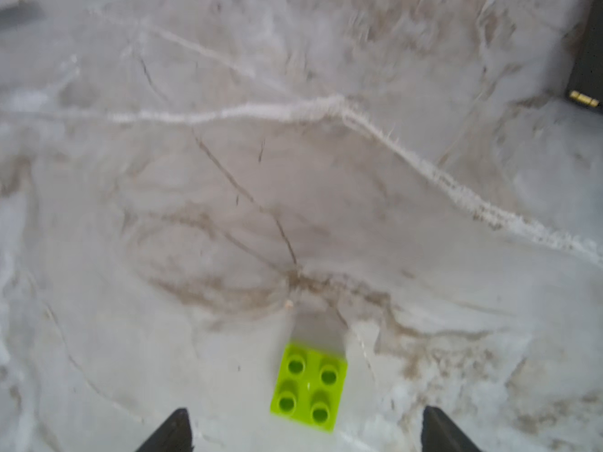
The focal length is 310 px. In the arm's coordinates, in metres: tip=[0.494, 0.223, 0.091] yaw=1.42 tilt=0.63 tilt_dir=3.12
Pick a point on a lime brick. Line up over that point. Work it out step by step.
Lime brick: pixel (309, 387)
Where the gripper would land: (320, 384)
Gap right in the picture ≈ -0.005 m
Gap up in the picture ≈ -0.002 m
Picture right, in the arm's axes = (cos(yaw), sin(yaw)) = (cos(1.42), sin(1.42)) = (0.150, 0.989)
Picture up, in the arm's axes = (-sin(yaw), cos(yaw)) = (-0.989, 0.150)
Move = gap right × picture right + gap up × picture up = -0.005 × (0.150, 0.989) + (-0.002) × (-0.989, 0.150) = (0.001, -0.005) m
Target = tip + move = (0.494, 0.223) + (0.001, -0.005) = (0.495, 0.218) m
Distance to move = √(0.001² + (-0.005)²) = 0.005 m
Lined up to begin with (within 0.02 m)? 0.005 < 0.02, so yes
